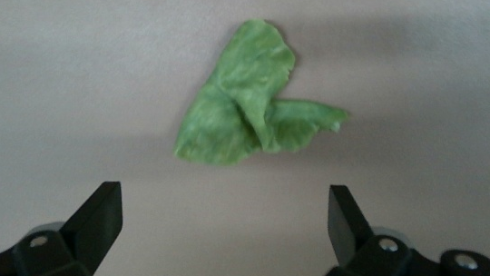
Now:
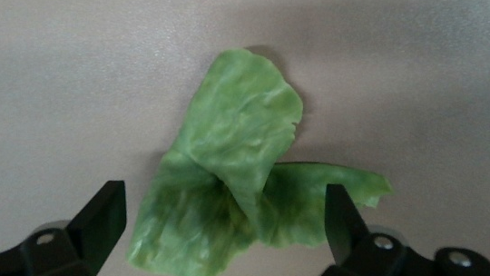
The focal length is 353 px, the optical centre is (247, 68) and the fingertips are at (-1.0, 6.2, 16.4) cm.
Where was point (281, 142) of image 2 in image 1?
[279, 80]
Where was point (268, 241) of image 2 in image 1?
[266, 146]
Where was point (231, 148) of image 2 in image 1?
[247, 82]
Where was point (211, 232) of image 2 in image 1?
[230, 137]
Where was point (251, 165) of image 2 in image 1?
[259, 93]
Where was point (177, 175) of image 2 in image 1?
[210, 100]
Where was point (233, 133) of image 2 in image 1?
[249, 73]
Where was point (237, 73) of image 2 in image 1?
[255, 34]
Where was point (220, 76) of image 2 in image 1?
[243, 36]
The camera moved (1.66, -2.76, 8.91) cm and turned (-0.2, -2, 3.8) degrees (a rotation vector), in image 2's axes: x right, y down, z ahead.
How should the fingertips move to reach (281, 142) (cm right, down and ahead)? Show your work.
Match in image 1: (279, 80)
Lens distortion: small
Without the rotation = (279, 80) rotated by (0.2, 2, -3.8) degrees = (292, 76)
Shift in y = 76 − 142 = -66 px
Pixels from centre = 76 − 68 = 8 px
Depth = (focal length × move down − pixels from centre × move ahead) ÷ shift = (353 × (-2.76) − 8 × 8.91) ÷ (-66) = (-974.28 − 71.28) ÷ (-66) = -1045.56 ÷ (-66) = 15.8 cm
Right of the camera = (x − centre x) × depth ÷ focal length = (281 − 247) × 15.8 ÷ 353 = 1.5 cm
Down from the camera = (y − centre y) × depth ÷ focal length = (142 − 68) × 15.8 ÷ 353 = 3.3 cm
From the fingertips = (right, down, depth) − fingertips = (1.5, 3.3, 15.8) − (-1.0, 6.2, 16.4) = (2.5, -2.9, -0.6) cm
If I closed now, would that point be between the fingertips? no
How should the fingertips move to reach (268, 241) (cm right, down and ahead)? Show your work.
Match in image 1: (266, 146)
Lens distortion: small
Without the rotation = (266, 146) rotated by (0.2, 2, -3.8) degrees = (283, 143)
Shift in y = 143 − 241 = -98 px
Pixels from centre = 143 − 68 = 75 px
Depth = (focal length × move down − pixels from centre × move ahead) ÷ shift = (353 × (-2.76) − 75 × 8.91) ÷ (-98) = (-974.28 − 668.25) ÷ (-98) = -1642.53 ÷ (-98) = 16.8 cm
Right of the camera = (x − centre x) × depth ÷ focal length = (268 − 247) × 16.8 ÷ 353 = 1.0 cm
Down from the camera = (y − centre y) × depth ÷ focal length = (241 − 68) × 16.8 ÷ 353 = 8.2 cm
From the fingertips = (right, down, depth) − fingertips = (1.0, 8.2, 16.8) − (-1.0, 6.2, 16.4) = (2.0, 2.0, 0.4) cm
If I closed now, would that point be between the fingertips? no
